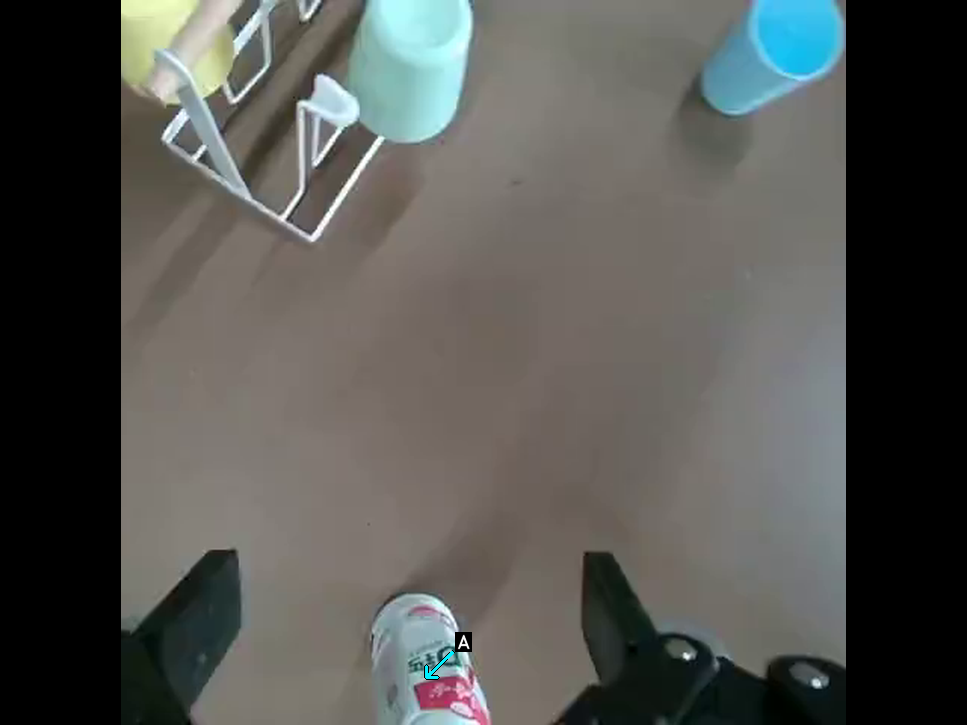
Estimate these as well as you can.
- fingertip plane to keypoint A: 15.9 cm
